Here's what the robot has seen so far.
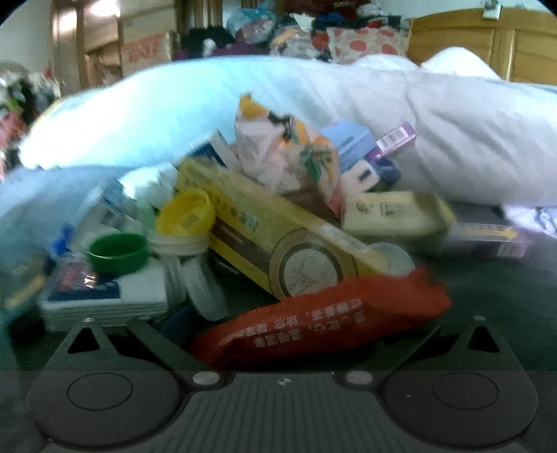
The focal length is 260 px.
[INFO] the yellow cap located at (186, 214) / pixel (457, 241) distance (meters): 0.187
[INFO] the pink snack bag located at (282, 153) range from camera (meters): 0.164
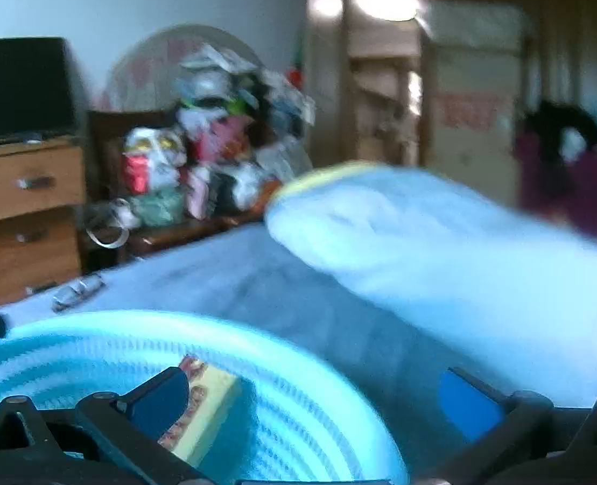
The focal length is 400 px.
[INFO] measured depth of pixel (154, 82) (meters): 1.984
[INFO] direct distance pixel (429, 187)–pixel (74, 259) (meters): 1.277
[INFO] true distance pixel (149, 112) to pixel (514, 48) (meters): 1.804
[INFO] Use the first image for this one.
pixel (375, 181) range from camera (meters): 0.210
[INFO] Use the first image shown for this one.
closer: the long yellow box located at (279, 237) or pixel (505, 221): long yellow box located at (279, 237)
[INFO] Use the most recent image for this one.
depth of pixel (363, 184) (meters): 1.038
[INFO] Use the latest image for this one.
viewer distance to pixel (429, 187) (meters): 0.980
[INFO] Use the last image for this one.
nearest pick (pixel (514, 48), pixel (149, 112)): pixel (514, 48)
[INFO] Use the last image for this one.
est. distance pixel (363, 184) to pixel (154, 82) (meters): 1.519
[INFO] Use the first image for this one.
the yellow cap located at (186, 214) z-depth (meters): 0.127
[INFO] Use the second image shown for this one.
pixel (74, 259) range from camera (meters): 1.400
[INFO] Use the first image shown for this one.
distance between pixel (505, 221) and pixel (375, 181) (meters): 0.179
